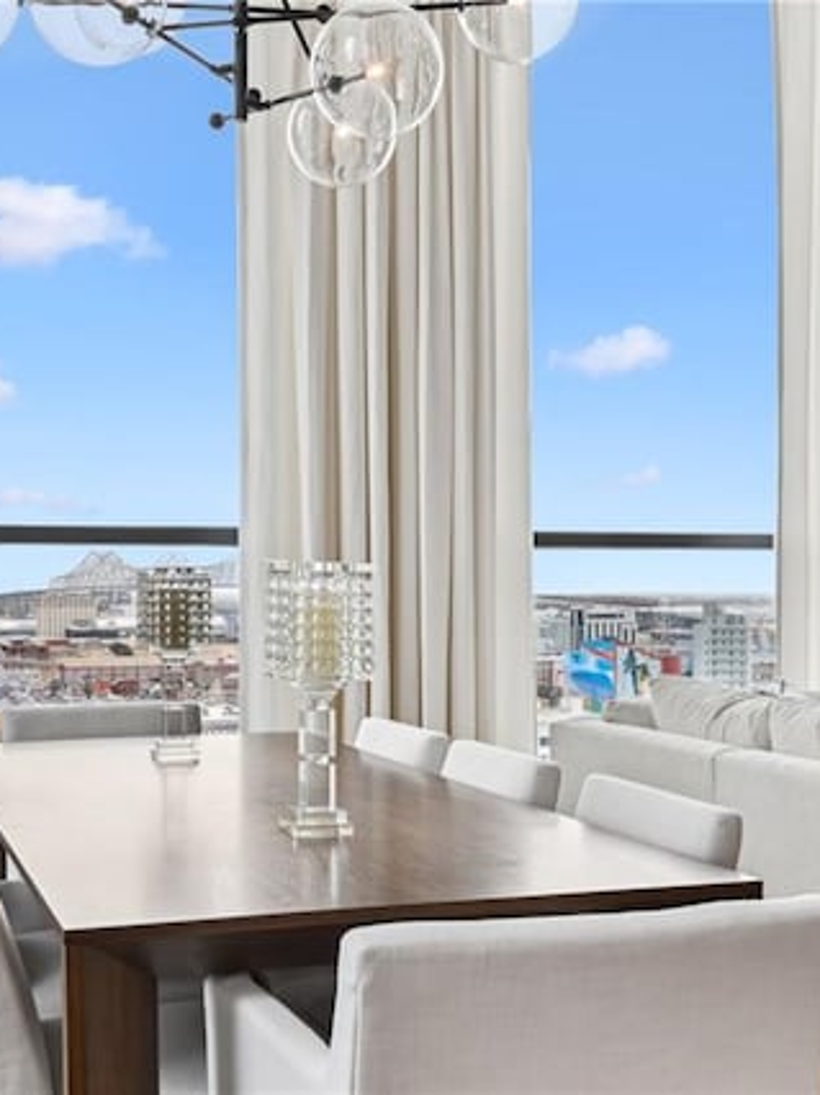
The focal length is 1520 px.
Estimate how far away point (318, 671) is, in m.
2.127
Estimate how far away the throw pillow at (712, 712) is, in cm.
369.0
